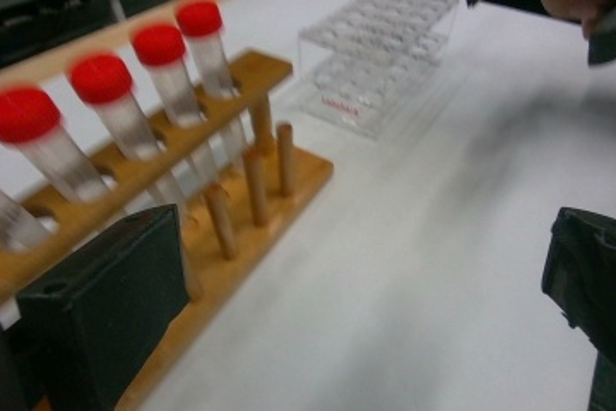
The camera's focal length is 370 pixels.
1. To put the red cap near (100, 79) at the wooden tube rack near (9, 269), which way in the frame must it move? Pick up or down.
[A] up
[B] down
B
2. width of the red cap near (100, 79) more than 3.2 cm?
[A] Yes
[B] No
B
